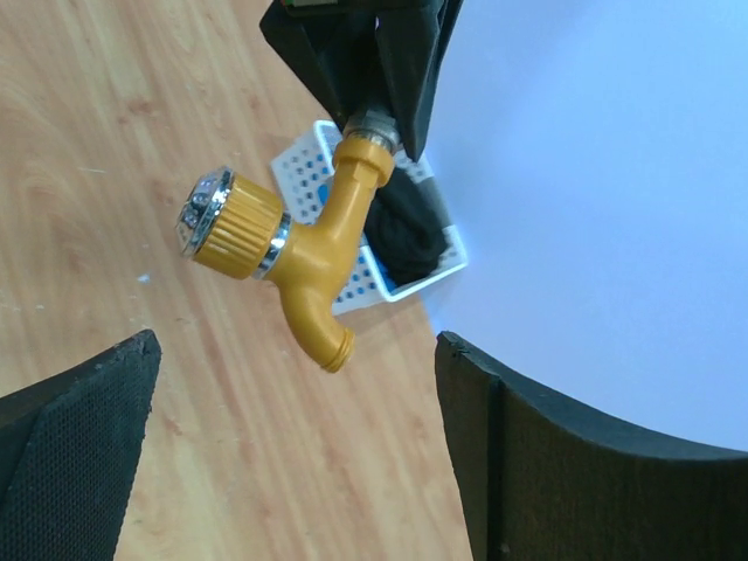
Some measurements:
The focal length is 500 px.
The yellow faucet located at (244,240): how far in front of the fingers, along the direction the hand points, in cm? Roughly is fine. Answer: 5
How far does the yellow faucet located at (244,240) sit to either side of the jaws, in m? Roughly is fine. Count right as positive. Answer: -0.02
